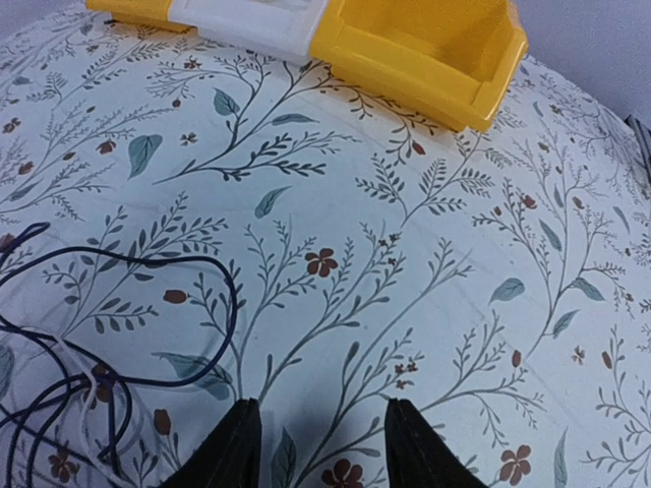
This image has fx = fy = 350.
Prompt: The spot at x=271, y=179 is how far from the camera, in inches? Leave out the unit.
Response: 6.7

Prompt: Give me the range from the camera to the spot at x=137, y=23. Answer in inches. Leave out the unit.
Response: 9.9

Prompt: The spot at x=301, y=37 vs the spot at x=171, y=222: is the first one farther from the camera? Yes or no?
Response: Yes

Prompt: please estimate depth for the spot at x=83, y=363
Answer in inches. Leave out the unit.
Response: 4.2

